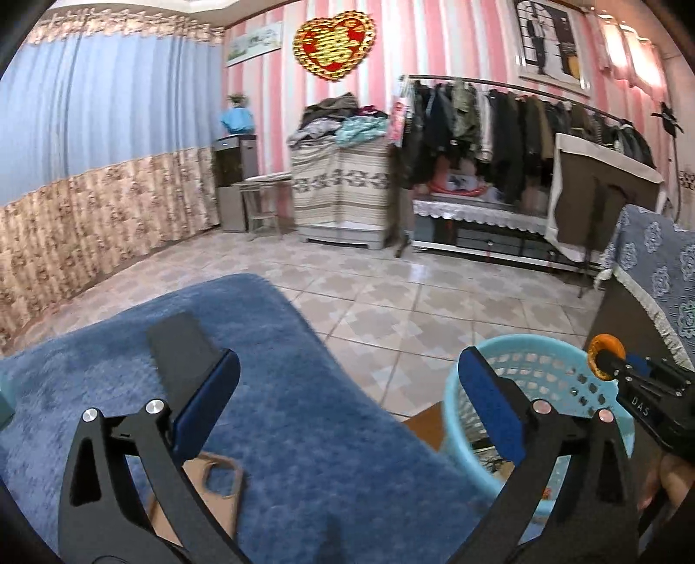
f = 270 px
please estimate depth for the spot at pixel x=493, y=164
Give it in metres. 1.426 metres.
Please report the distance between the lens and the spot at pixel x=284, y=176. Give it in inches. Around 85.1 inches.
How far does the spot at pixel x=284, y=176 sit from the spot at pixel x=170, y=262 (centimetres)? Close to 124.9 centimetres.
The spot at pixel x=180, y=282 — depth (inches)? About 63.6 inches from the camera.
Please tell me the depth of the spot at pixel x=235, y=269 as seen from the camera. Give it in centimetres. I'd estimate 178.0 centimetres.
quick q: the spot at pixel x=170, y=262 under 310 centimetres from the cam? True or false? True
